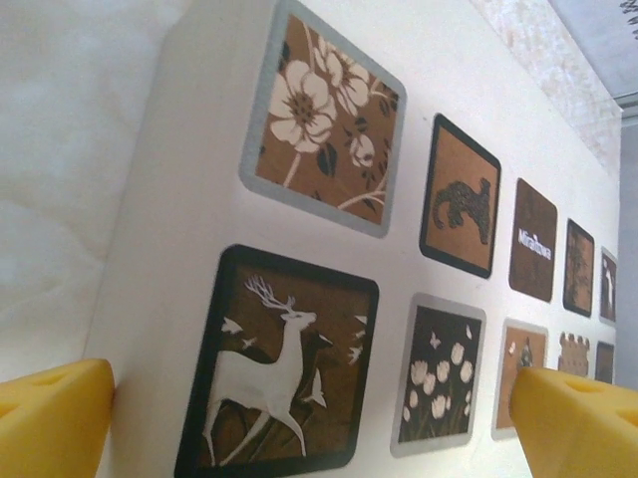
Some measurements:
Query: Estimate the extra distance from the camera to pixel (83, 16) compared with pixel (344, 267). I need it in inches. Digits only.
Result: 1.7
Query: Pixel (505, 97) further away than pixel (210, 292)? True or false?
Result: true
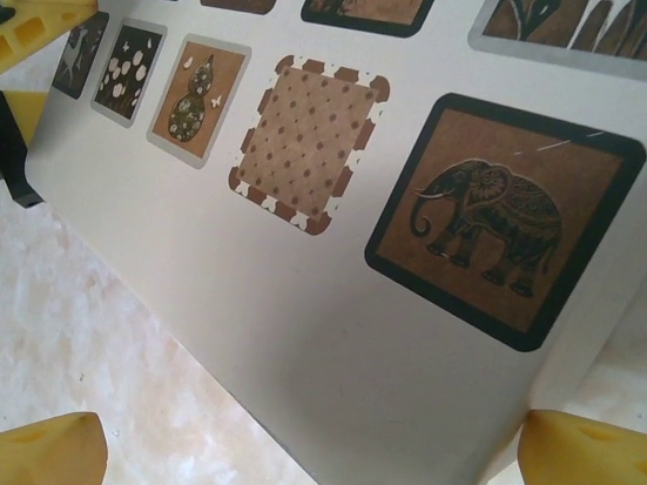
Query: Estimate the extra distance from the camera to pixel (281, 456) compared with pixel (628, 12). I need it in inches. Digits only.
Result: 4.9
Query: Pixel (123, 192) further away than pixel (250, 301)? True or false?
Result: true
